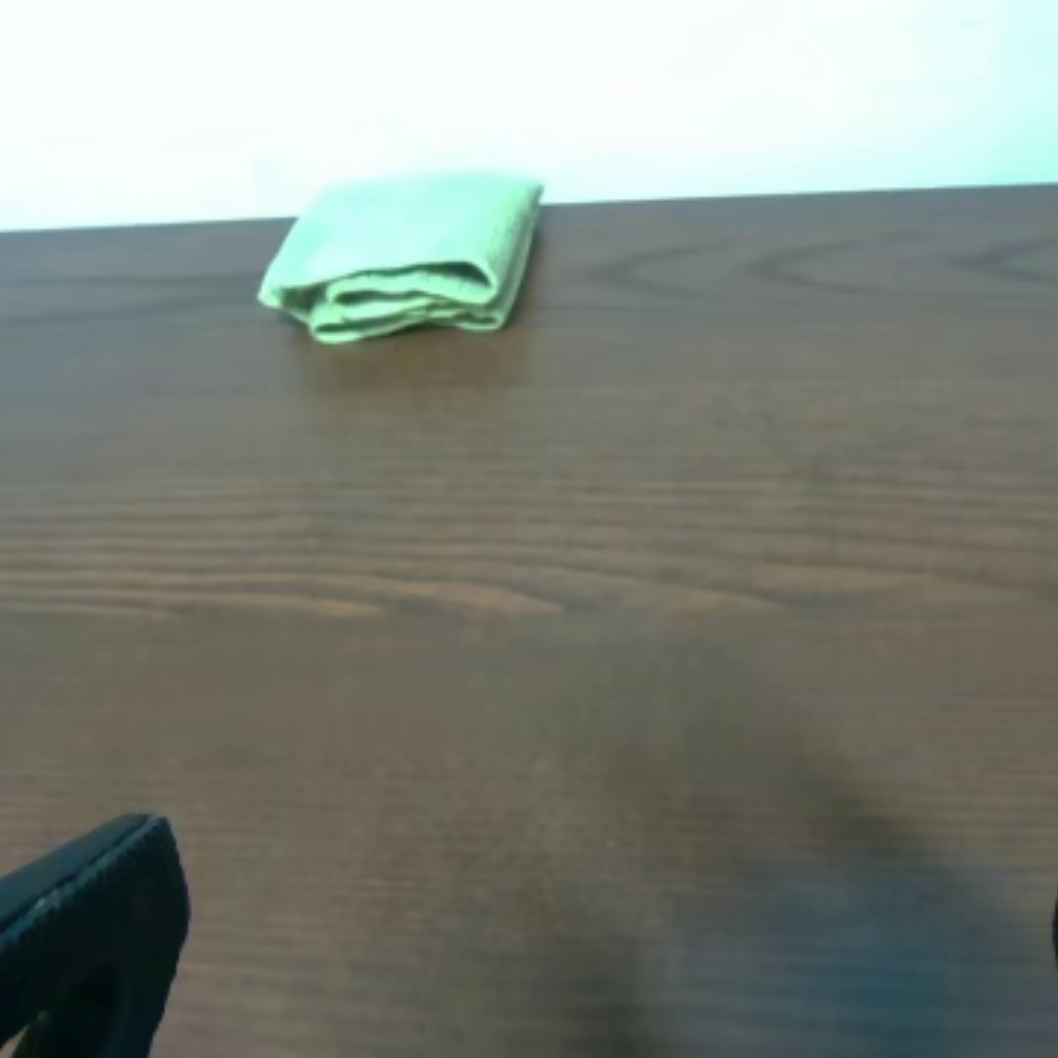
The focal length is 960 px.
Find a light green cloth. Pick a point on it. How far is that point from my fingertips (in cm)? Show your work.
Where the fingertips would meet: at (601, 869), depth ≈ 9.5 cm
Light green cloth: at (401, 260), depth ≈ 45.5 cm
Ahead = object depth − fingertip depth = 45.5 − 9.5 = 36.0 cm
Right of the fingertips ≈ -9.9 cm
Down from the fingertips ≈ -16.3 cm
Distance = √(ahead² + right² + down²) = √(36.0² + (-9.9)² + (-16.3)²) = 40.7 cm
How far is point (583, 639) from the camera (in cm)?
32.0
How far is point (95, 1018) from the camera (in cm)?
8.2
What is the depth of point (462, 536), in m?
0.363
